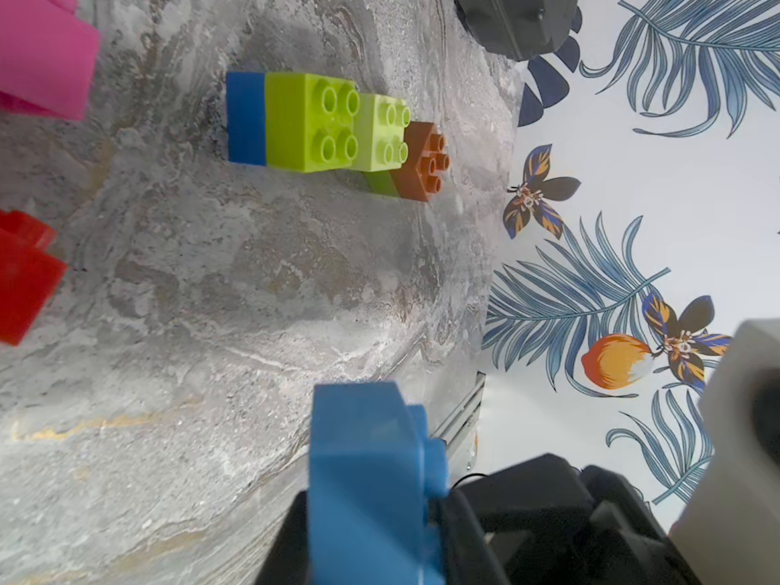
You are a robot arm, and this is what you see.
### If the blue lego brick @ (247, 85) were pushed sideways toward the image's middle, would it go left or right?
right

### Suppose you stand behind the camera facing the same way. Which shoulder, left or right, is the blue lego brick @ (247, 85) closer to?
left

